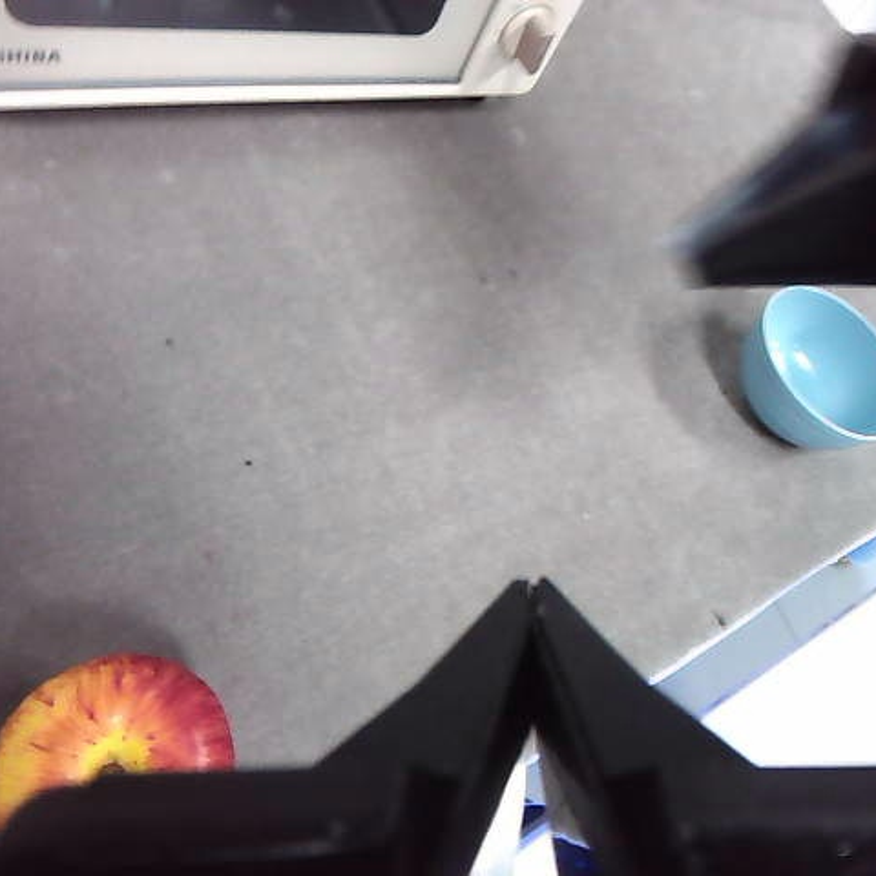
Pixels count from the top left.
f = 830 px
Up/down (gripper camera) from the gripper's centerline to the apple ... Down.
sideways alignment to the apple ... 5.2 inches to the left.
